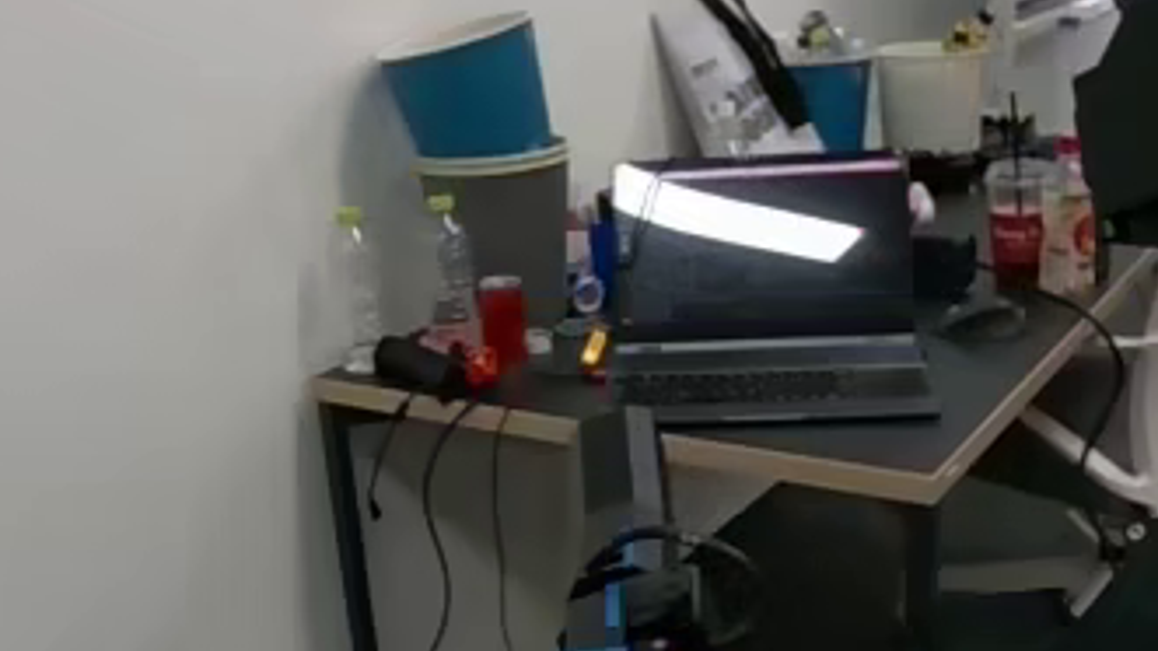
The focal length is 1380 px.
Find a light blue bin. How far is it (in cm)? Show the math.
Location: (474, 89)
Edges: (399, 103), (541, 79)
Size in pixels = √((541 − 399)² + (103 − 79)²) = 144 px
True size ≈ 18.1 cm
Distance from the camera = focal length × true size / size in pixels = 1380 × 18.1 / 144 = 173.5 cm
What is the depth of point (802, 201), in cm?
165.0
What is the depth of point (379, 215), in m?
1.79
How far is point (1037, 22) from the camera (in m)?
3.09
